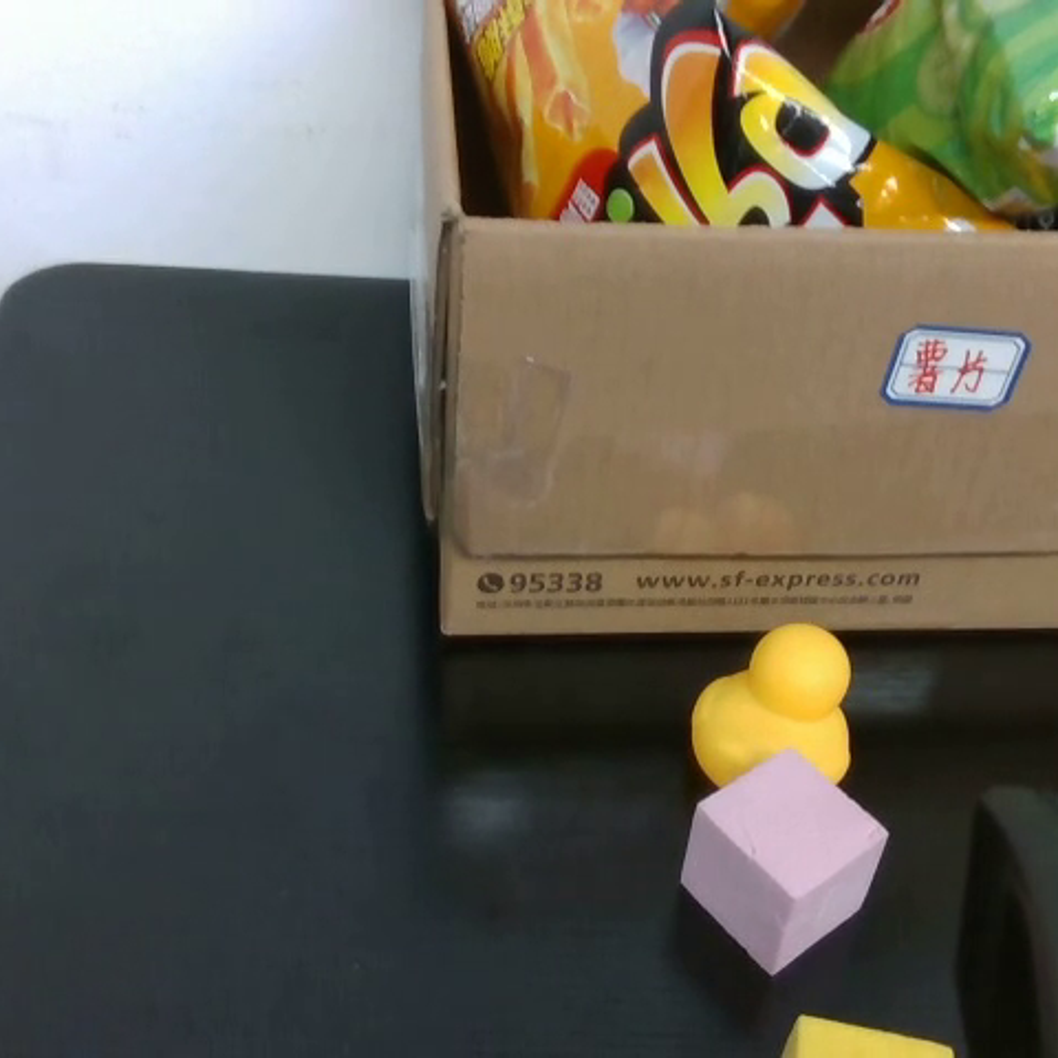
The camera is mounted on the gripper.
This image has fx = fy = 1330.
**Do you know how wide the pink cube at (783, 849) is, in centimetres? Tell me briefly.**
In reality, the pink cube at (783, 849) is 4.9 centimetres wide.

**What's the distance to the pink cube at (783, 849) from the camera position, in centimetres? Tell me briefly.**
The distance from the camera to the pink cube at (783, 849) is 35.4 centimetres.

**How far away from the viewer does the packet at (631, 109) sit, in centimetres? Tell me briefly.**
The packet at (631, 109) sits 38.5 centimetres from the camera.

